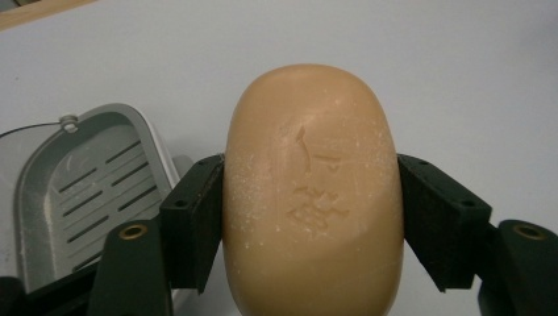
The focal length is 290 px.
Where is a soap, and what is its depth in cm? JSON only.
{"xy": [312, 203], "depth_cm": 7.3}
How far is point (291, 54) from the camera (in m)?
0.26
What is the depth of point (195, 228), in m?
0.07
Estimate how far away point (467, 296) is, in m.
0.16
